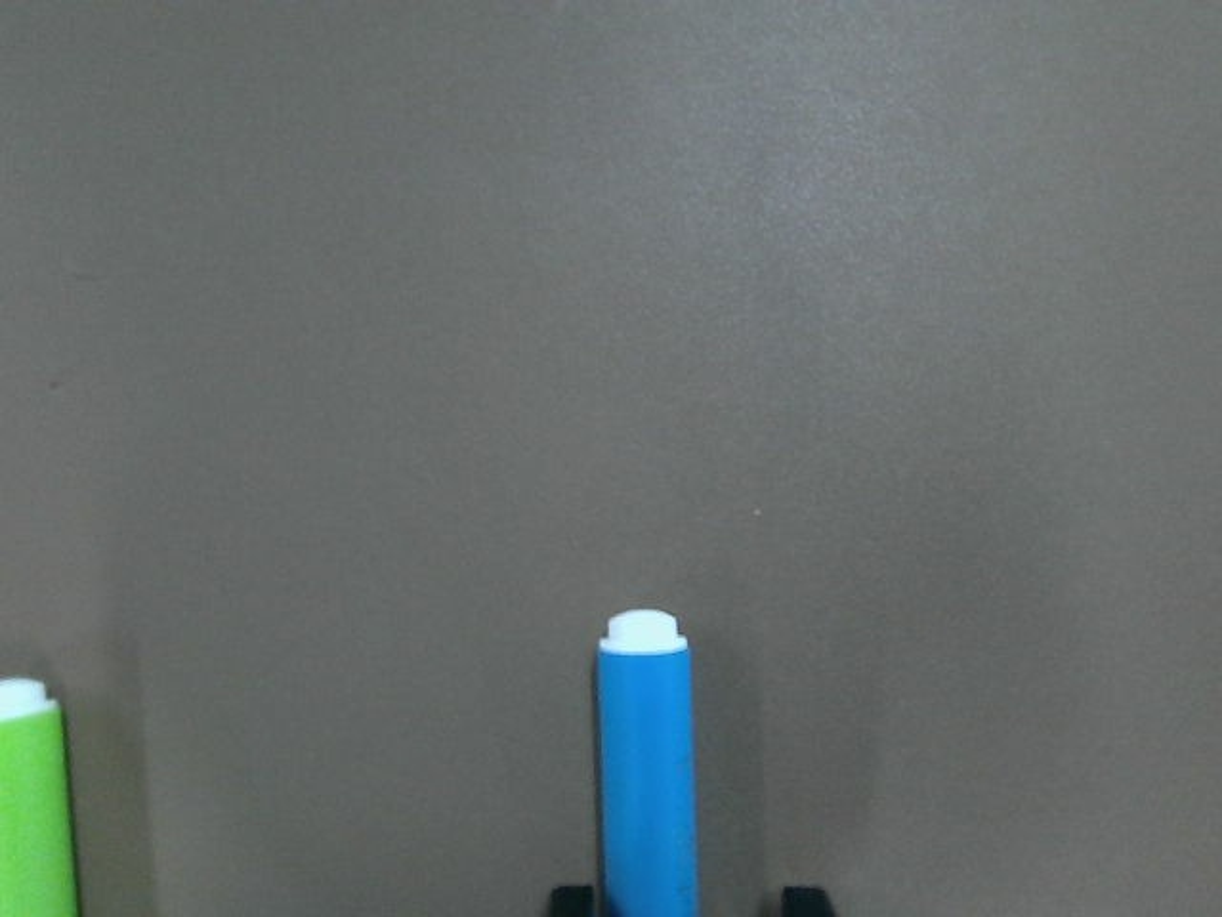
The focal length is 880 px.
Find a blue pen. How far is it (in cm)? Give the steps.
Pixel: (642, 650)
Edges: (602, 765), (692, 762)
Apparent size = sqrt((692 - 602)**2 + (765 - 762)**2) = 90 px
Real size ~ 1.5 cm
Distance from the camera = focal length * real size / apparent size = 880 * 1.5 / 90 = 14.7 cm
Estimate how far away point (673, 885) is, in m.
0.145
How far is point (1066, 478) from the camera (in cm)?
16.3
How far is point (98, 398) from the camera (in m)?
0.169
